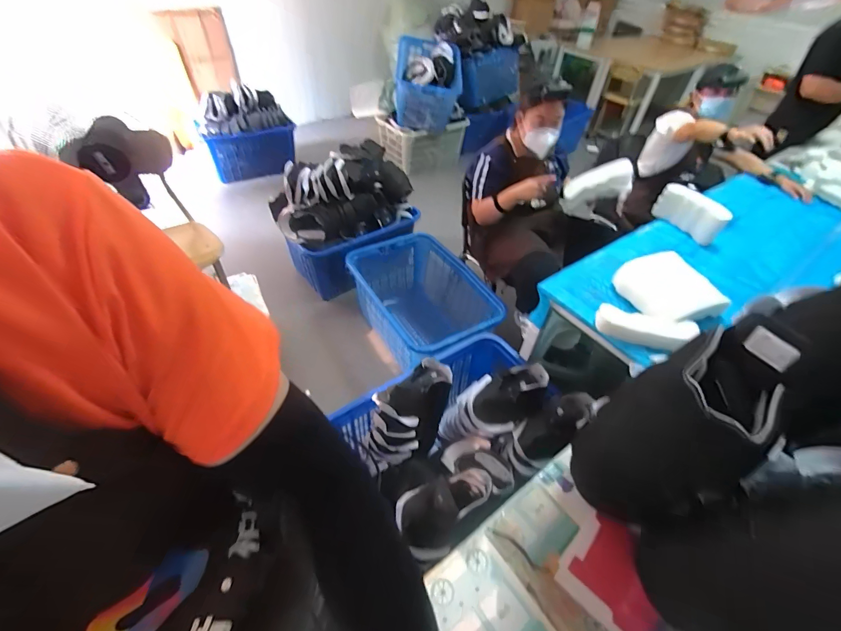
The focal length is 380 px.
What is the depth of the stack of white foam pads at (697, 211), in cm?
149.0
